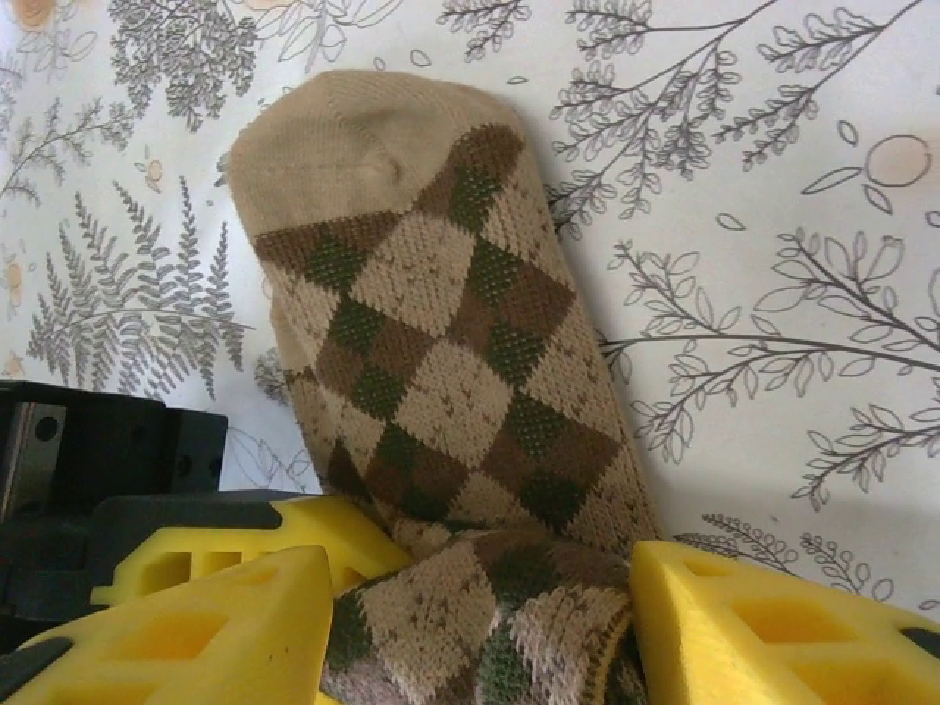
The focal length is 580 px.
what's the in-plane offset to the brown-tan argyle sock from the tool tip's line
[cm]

left by 0.6, up by 0.8

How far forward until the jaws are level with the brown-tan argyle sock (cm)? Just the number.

4.6

